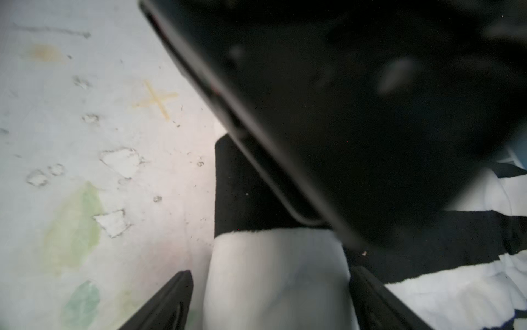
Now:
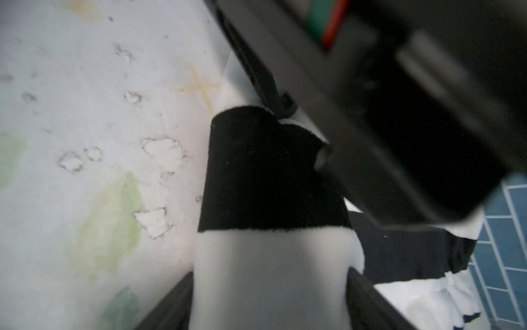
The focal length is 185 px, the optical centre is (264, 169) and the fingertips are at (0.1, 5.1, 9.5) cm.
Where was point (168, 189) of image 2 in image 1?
[126, 192]
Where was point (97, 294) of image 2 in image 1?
[61, 287]
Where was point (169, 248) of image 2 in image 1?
[128, 245]
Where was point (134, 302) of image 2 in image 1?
[96, 293]
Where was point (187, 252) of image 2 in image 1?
[146, 248]
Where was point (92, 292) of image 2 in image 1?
[56, 285]
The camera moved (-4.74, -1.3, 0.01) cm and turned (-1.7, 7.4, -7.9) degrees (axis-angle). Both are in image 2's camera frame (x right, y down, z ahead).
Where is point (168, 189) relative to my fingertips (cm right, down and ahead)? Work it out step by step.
In image 1: (126, 192)
Lens distortion: small
Without the rotation = (126, 192) rotated by (1.7, -7.4, 7.9) degrees = (83, 166)
Parallax in x = 83 - 168 = -85 px
Pixels from centre = 83 - 264 = -181 px
Depth = (focal length * move right - pixels from centre * move ahead) / parallax = (185 * (-4.74) - (-181) * 0.01) / (-85) = (-876.9 - (-1.81)) / (-85) = -875.09 / (-85) = 10.3 cm
Right of the camera = (x - centre x) * depth / focal length = (168 - 264) * 10.3 / 185 = -5.3 cm
Down from the camera = (y - centre y) * depth / focal length = (189 - 169) * 10.3 / 185 = 1.1 cm
Offset = (right, down, depth) - fingertips = (-5.3, 1.1, 10.3) - (0.1, 5.1, 9.5) = (-5.4, -4.0, 0.8) cm
Between the fingers? no
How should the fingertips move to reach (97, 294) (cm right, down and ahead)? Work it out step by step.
In image 1: (61, 287)
Lens distortion: small
Without the rotation = (61, 287) rotated by (1.7, -7.4, 7.9) degrees = (-14, 265)
Parallax in x = -14 - 97 = -111 px
Pixels from centre = -14 - 264 = -278 px
Depth = (focal length * move right - pixels from centre * move ahead) / parallax = (185 * (-4.74) - (-278) * 0.01) / (-111) = (-876.9 - (-2.78)) / (-111) = -874.12 / (-111) = 7.9 cm
Right of the camera: about -7.2 cm
Down from the camera: about 5.0 cm
Offset = (right, down, depth) - fingertips = (-7.2, 5.0, 7.9) - (0.1, 5.1, 9.5) = (-7.3, -0.1, -1.6) cm
Between the fingers? no
